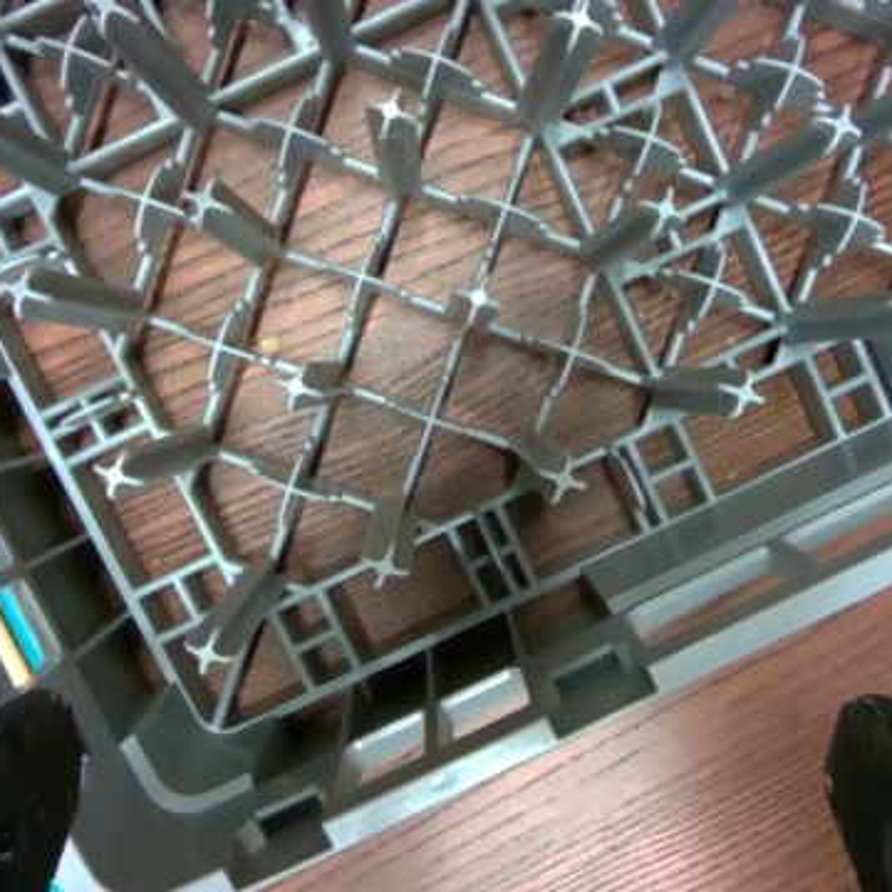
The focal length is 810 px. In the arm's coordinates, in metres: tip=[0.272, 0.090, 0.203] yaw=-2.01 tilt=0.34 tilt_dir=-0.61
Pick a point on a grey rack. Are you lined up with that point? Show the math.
Grey rack: at (239, 789)
Going straight down, the gripper lands at: (422, 484)
Error right in the image ≈ -0.058 m
Error up in the image ≈ -0.087 m
Image right, in the arm's axes = (cos(yaw), sin(yaw)) = (cos(-2.01), sin(-2.01)) = (-0.425, -0.905)
Image up, in the arm's axes = (-sin(yaw), cos(yaw)) = (0.905, -0.425)
Move = error right × image right + error up × image up = -0.058 × (-0.425, -0.905) + (-0.087) × (0.905, -0.425) = (-0.054, 0.089) m
New position = tip + move = (0.272, 0.090) + (-0.054, 0.089) = (0.218, 0.179) m
Distance to move = √((-0.054)² + 0.089²) = 0.104 m
Lined up (within 0.02 m)? 0.104 ≥ 0.02, so no
